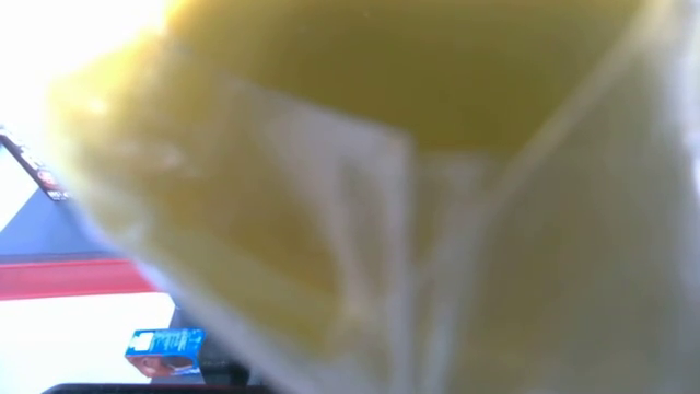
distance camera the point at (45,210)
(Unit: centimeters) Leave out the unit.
40.5
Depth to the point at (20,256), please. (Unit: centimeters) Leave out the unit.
35.9
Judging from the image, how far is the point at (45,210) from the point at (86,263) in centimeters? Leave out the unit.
10.9
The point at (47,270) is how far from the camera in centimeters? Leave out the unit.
35.7
